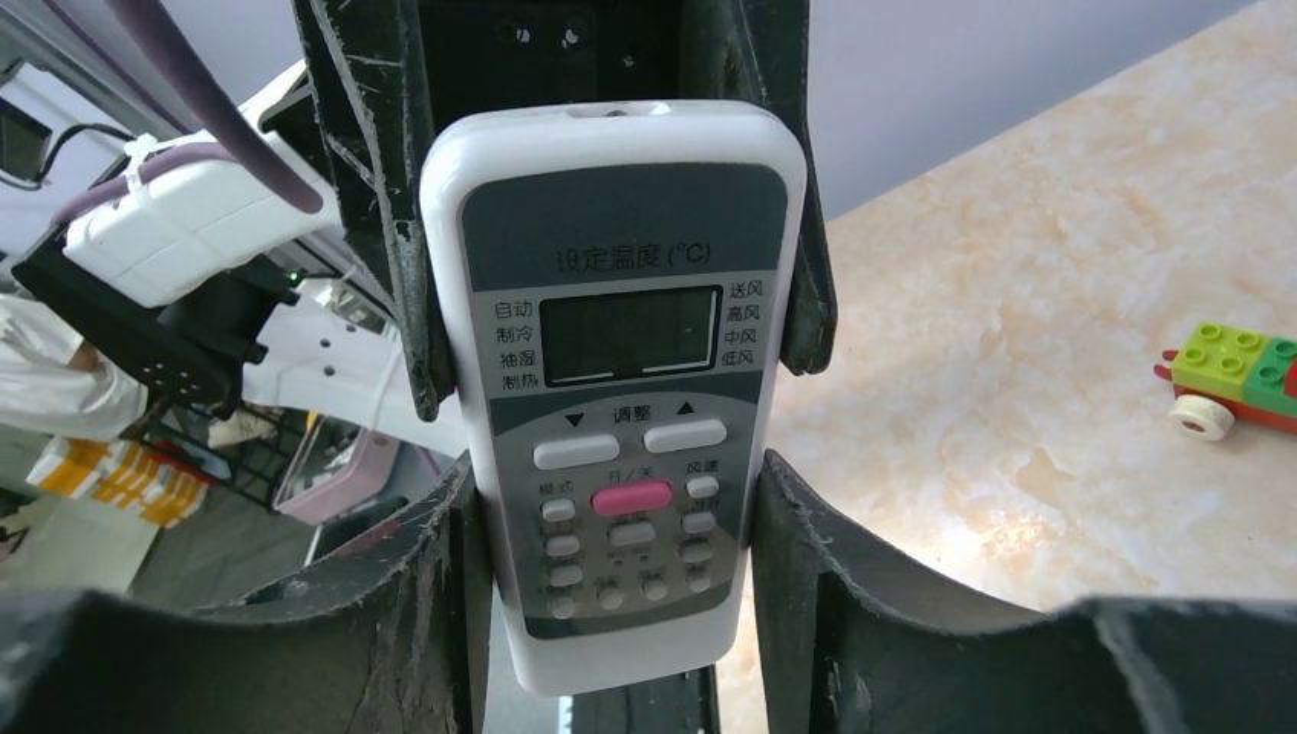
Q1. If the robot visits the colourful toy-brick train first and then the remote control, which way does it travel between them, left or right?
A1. Left.

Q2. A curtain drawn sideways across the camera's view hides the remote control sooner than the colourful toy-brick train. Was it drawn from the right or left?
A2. Left.

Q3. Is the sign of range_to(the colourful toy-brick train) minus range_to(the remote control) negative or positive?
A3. Positive.

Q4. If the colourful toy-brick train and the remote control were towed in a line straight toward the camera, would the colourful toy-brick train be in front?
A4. No.

